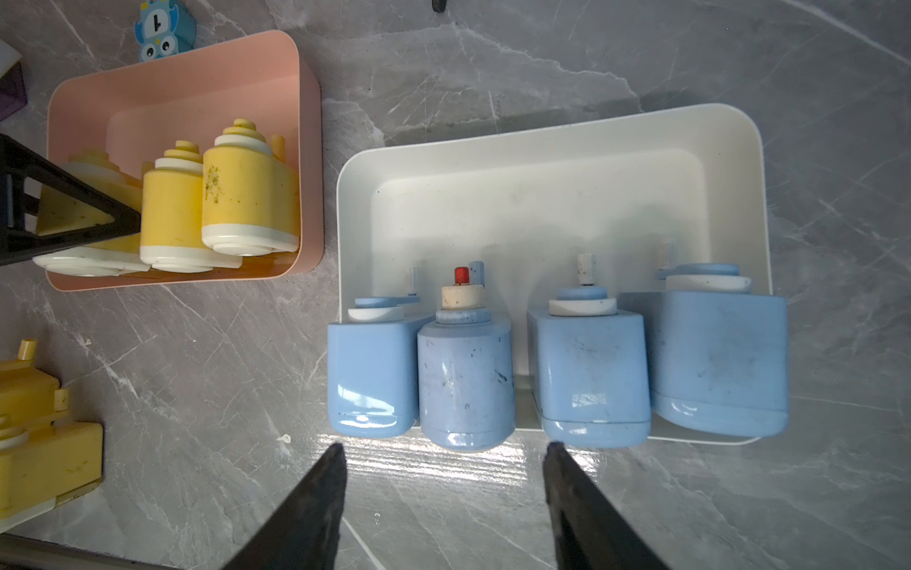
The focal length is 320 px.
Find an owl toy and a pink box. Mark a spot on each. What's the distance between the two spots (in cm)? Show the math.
Owl toy: pixel (166, 26), depth ≈ 30.9 cm
Pink box: pixel (137, 108), depth ≈ 33.2 cm
Gap across the image ≈ 8.0 cm
Depth gap = 33.2 - 30.9 = 2.3 cm
Total distance = √(gap across the image² + depth gap²) = √(8.0² + 2.3²) = 8.3 cm
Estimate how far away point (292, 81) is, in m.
0.296
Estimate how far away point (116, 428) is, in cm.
32.5
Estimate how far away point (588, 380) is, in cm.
16.1
